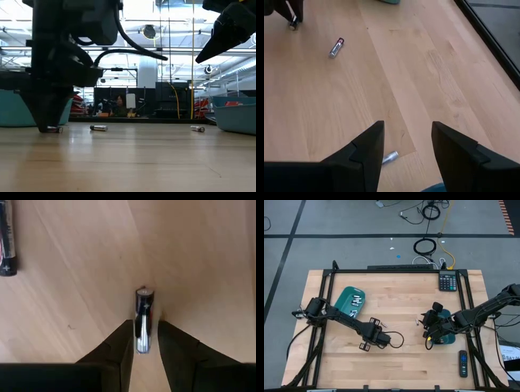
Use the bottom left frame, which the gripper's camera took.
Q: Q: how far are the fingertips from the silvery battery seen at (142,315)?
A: roughly 14 millimetres
